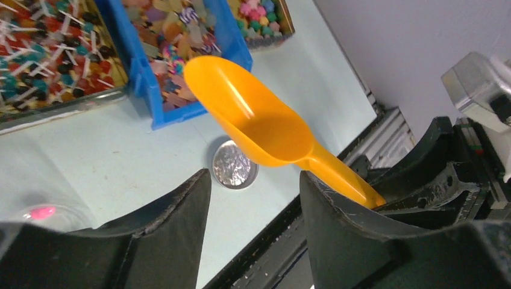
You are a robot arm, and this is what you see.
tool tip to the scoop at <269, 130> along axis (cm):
7.8
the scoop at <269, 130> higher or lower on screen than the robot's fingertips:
higher
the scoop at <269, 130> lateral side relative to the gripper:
right
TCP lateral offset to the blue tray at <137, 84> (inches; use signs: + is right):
-6.0
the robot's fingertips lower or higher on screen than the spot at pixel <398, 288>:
higher
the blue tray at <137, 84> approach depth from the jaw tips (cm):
19.5
